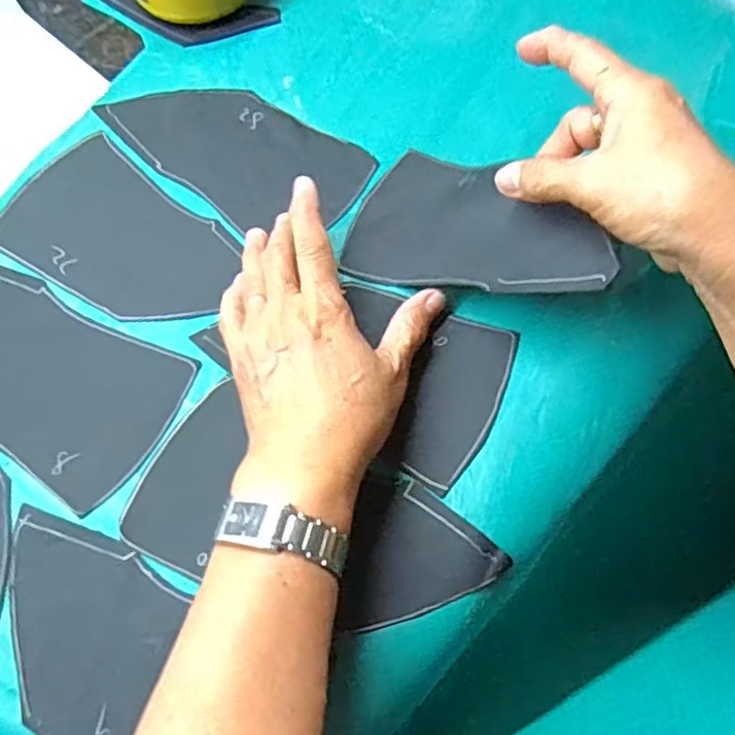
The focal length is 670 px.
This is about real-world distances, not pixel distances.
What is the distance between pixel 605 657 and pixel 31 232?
0.450 m

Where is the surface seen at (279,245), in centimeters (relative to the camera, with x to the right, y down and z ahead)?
(-4.7, -6.6, 36.3)

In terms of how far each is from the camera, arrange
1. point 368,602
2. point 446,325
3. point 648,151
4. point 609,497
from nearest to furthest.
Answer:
point 648,151 → point 368,602 → point 446,325 → point 609,497

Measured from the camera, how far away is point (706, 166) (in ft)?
0.907

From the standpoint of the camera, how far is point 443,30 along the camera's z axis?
458 mm

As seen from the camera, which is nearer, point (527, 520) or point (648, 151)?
point (648, 151)

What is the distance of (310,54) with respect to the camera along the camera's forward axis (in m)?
0.460

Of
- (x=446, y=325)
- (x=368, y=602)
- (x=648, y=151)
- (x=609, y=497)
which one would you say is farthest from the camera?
(x=609, y=497)

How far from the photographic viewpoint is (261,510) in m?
0.283

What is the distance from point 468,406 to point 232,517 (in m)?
0.140

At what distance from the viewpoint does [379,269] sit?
38.5 centimetres

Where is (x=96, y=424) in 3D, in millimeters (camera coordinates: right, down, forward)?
(-146, 31, 362)

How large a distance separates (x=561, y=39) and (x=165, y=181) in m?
0.241

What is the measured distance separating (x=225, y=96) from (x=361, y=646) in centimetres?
34.5

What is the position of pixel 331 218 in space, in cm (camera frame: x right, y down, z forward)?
(-2.2, -9.0, 40.9)

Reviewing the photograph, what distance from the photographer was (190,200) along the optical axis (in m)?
0.413

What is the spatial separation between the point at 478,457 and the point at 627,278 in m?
0.130

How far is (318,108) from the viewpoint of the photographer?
44.0cm

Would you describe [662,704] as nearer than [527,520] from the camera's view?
No

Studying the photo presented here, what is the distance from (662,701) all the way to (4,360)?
44.0 centimetres

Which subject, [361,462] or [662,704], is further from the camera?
[662,704]

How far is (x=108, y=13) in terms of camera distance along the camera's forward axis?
47.2 cm

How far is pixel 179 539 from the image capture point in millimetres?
346
